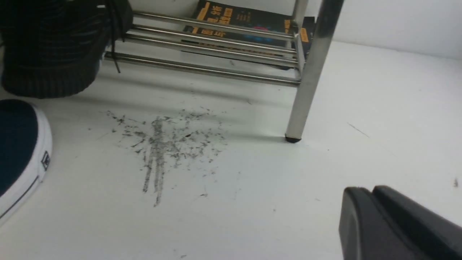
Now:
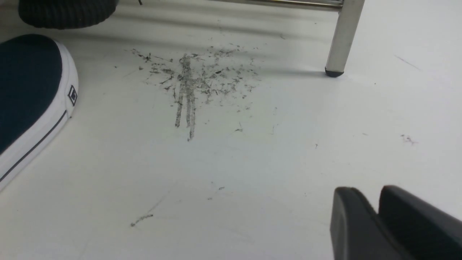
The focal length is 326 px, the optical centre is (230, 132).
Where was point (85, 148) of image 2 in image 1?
[54, 213]
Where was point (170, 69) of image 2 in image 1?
[142, 132]
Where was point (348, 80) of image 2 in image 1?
[305, 146]
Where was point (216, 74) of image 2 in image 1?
[186, 137]
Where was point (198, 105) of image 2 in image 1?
[166, 169]
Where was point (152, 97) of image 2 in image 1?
[123, 160]
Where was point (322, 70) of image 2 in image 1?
[283, 136]
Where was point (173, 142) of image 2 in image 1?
[140, 207]
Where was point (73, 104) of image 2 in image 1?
[45, 169]
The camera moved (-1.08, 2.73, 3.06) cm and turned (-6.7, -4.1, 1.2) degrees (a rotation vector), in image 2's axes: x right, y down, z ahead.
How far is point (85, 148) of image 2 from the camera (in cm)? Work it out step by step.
Same point in image 1: (54, 213)
Lens distortion: small
Corrected for the turn = (54, 213) rotated by (6.7, 4.1, -1.2) degrees = (88, 175)
Parallax in y = 175 - 148 = 27 px
Pixels from centre = 175 - 132 = 43 px
Depth = (focal length · move down - pixels from centre · move ahead) / parallax = (326 · 2.73 - 43 · 3.06) / 27 = (889.98 - 131.58) / 27 = 758.4 / 27 = 28.1 cm
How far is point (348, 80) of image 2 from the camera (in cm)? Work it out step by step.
Same point in image 1: (305, 146)
Lens distortion: small
Corrected for the turn = (305, 146) rotated by (6.7, 4.1, -1.2) degrees = (330, 106)
Parallax in y = 106 - 80 = 26 px
Pixels from centre = 106 - 132 = -26 px
Depth = (focal length · move down - pixels from centre · move ahead) / parallax = (326 · 2.73 - (-26) · 3.06) / 26 = (889.98 - (-79.56)) / 26 = 969.54 / 26 = 37.3 cm
